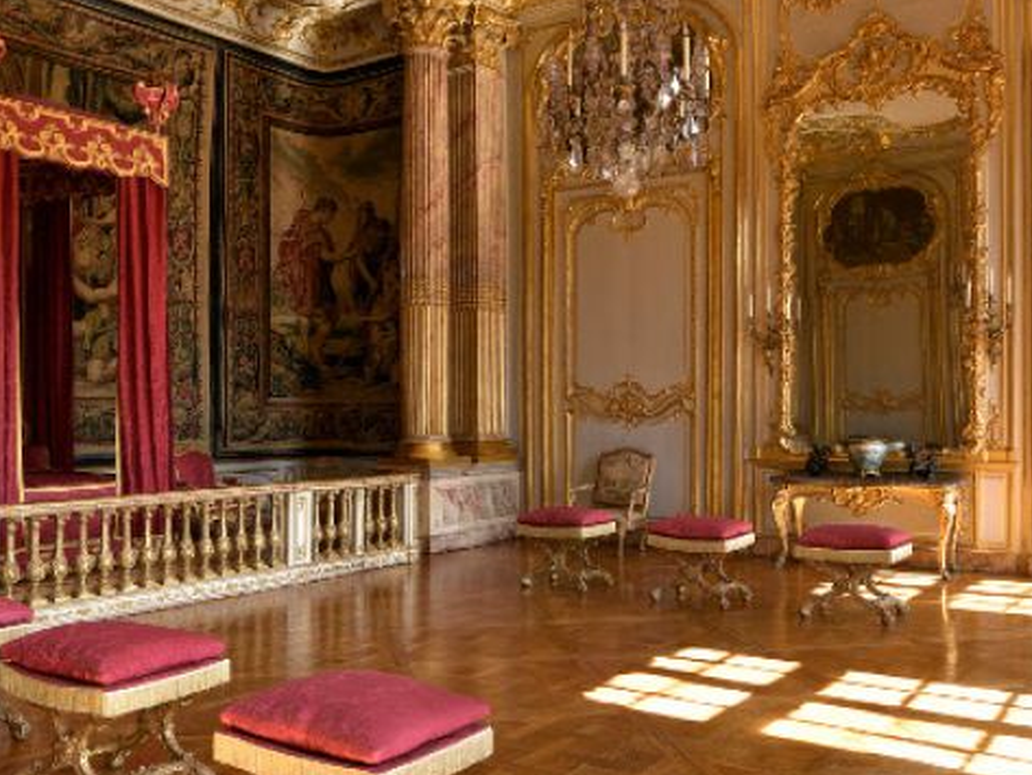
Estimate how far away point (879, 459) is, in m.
7.91
